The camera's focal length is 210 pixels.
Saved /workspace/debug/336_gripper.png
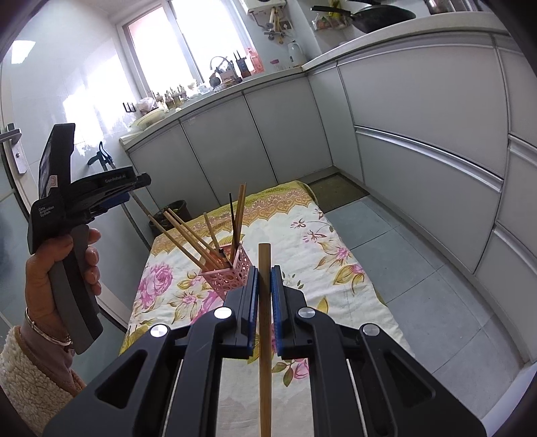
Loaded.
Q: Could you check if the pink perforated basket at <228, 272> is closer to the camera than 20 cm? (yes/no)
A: No
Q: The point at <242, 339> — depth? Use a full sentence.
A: The distance from the camera to the point at <242, 339> is 6.4 cm.
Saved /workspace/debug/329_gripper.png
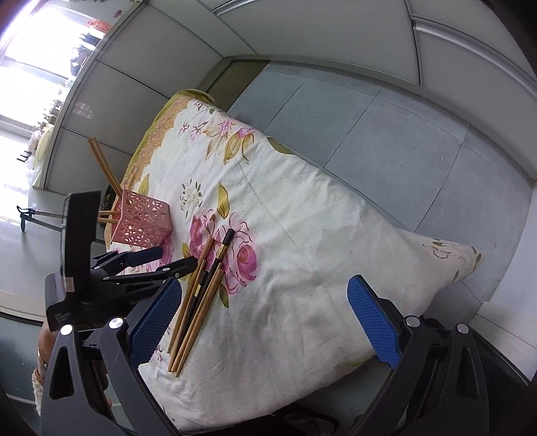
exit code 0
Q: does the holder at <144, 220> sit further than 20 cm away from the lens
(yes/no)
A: Yes
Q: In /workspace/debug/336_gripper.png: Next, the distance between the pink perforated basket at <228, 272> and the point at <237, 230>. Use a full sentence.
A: The segment joining the pink perforated basket at <228, 272> and the point at <237, 230> has a length of 8.2 cm.
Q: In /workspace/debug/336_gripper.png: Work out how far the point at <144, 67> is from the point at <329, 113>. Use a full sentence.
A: The straight-line distance between the point at <144, 67> and the point at <329, 113> is 172.4 cm.
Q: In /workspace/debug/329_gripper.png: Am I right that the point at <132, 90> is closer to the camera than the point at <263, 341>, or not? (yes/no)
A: No
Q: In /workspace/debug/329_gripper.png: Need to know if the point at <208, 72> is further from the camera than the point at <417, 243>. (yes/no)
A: Yes
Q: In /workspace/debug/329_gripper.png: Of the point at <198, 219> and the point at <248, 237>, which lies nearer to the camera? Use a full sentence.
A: When the point at <198, 219> and the point at <248, 237> are compared by distance to the camera, the closer is the point at <248, 237>.
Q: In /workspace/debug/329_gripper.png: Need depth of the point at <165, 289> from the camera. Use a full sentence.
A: The estimated depth of the point at <165, 289> from the camera is 9.5 cm.
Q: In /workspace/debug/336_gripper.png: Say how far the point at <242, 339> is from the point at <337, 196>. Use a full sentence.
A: Going straight from the point at <242, 339> to the point at <337, 196> covers 119.7 cm.
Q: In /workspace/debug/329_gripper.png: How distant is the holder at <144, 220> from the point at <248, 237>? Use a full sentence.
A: The segment joining the point at <248, 237> and the holder at <144, 220> has a length of 19.3 cm.
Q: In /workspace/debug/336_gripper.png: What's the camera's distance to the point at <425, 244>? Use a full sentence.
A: Relative to the camera, the point at <425, 244> sits at a depth of 64.8 cm.
